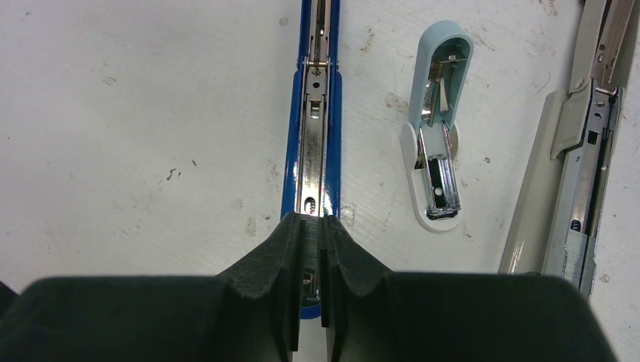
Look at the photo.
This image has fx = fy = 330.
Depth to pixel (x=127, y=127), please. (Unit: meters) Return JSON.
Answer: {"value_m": 0.216}
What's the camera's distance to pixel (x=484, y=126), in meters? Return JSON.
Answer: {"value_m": 0.212}
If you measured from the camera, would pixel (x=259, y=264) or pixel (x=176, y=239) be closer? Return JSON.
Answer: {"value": "pixel (x=259, y=264)"}
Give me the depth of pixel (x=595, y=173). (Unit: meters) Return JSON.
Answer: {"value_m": 0.176}
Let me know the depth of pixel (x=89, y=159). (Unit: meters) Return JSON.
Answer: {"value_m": 0.212}
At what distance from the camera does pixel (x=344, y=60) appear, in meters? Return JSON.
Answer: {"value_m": 0.223}
